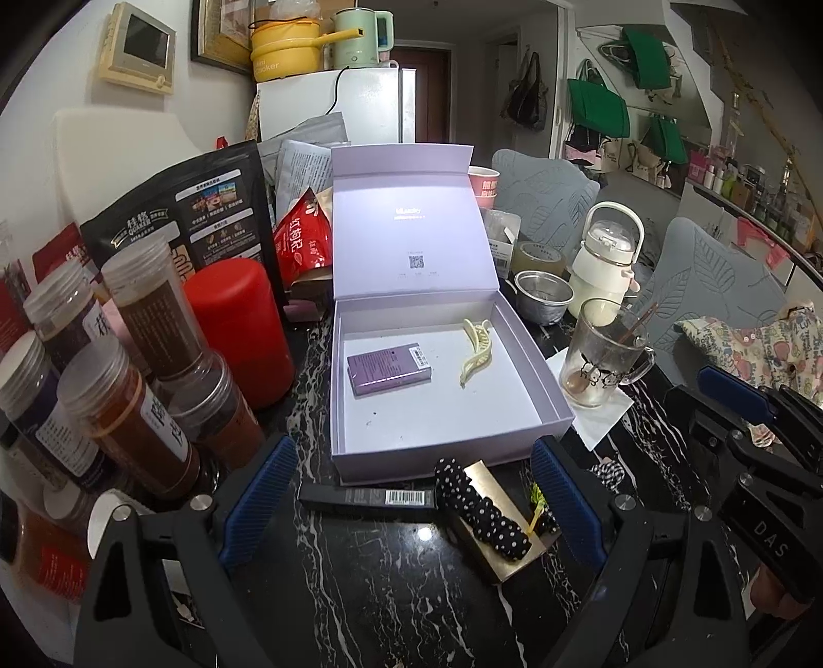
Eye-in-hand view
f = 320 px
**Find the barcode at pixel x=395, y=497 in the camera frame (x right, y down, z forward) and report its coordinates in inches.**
(-0.5, 4.9, 9.5)

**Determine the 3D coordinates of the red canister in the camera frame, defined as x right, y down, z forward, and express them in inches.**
(-6.3, -1.8, 9.8)

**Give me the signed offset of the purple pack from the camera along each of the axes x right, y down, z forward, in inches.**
(-0.2, 0.8, 14.4)

